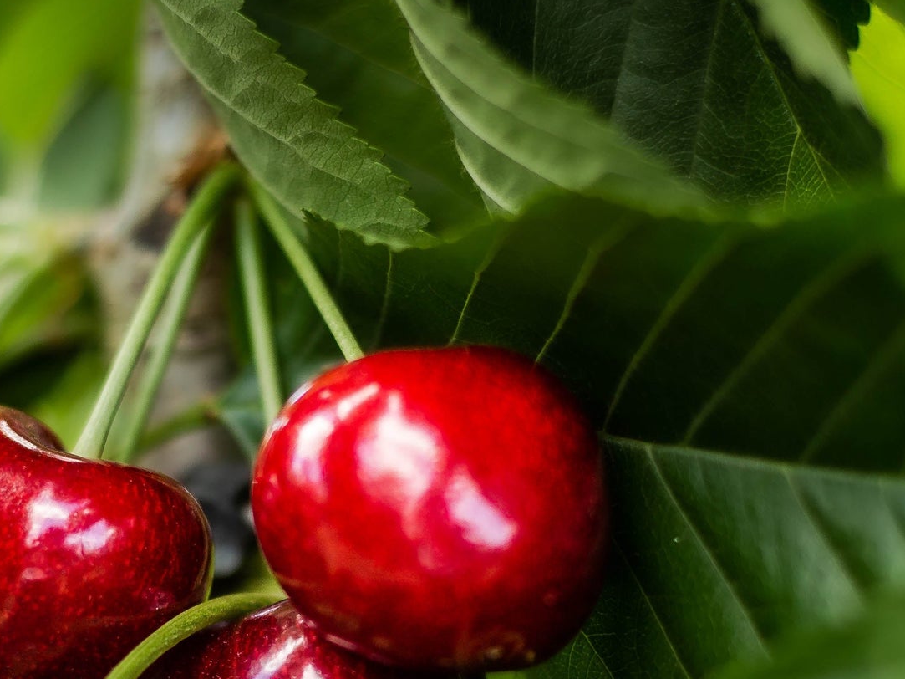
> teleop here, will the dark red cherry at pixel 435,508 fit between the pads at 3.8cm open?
yes
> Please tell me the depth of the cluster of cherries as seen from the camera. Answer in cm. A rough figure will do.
Roughly 16cm from the viewpoint.
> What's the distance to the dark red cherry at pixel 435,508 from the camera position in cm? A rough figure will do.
Looks like 14cm.
